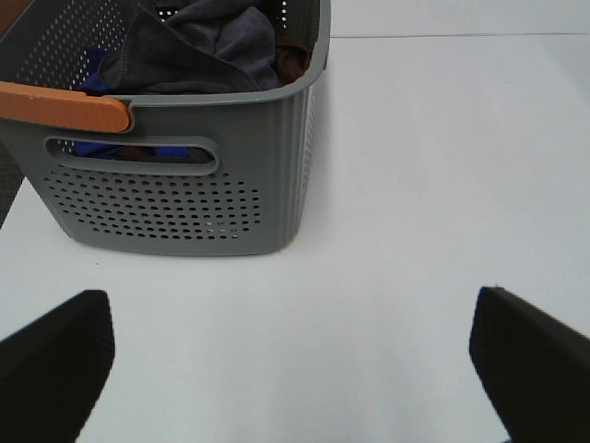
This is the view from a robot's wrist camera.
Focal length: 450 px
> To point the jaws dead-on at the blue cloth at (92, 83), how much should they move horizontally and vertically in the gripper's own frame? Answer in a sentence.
You'd go 0.202 metres to the left and 0.018 metres up.
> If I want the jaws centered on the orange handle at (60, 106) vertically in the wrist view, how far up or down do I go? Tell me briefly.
Should be 0.027 metres up.
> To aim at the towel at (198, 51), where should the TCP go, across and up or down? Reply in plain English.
0.082 metres to the left and 0.052 metres up, then it's aligned.
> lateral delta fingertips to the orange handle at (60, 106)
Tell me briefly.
0.140 metres to the left, approximately.
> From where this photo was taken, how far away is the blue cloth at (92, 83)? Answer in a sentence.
It's 0.476 metres away.
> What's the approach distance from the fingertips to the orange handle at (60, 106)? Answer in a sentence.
That'd be 0.183 metres.
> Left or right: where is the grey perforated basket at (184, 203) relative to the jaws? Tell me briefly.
Left, that's it.
